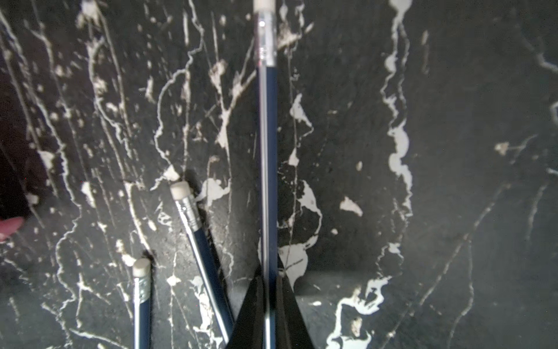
Input: Quick one: depth of the spot at pixel (108,17)?
(1) 0.061 m (2) 0.031 m
Output: 1
Input: Give the 3D distance separating the spot at pixel (145,308) and the spot at pixel (124,202).
(1) 0.026 m (2) 0.050 m
Output: 2
Input: How far is the spot at pixel (281,44) to the spot at pixel (386,163)?
(1) 0.053 m (2) 0.024 m
Output: 1
